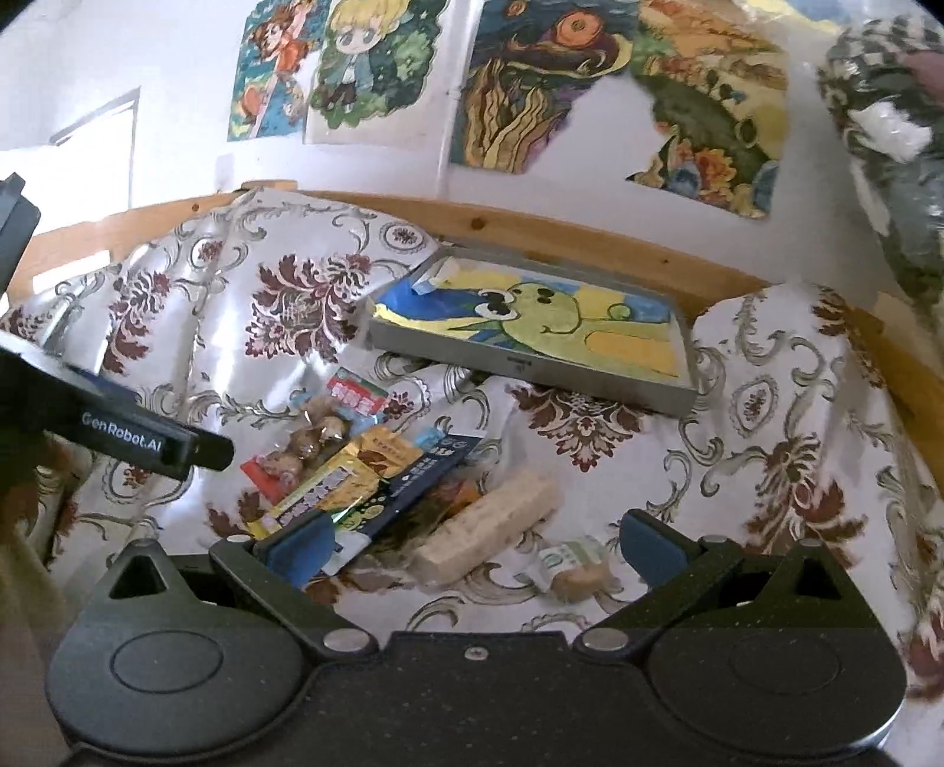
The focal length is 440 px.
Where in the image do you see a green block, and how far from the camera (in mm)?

This image doesn't seem to have a green block in it.

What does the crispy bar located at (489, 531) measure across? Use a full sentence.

To grasp the crispy bar located at (489, 531), the gripper must open about 41 millimetres.

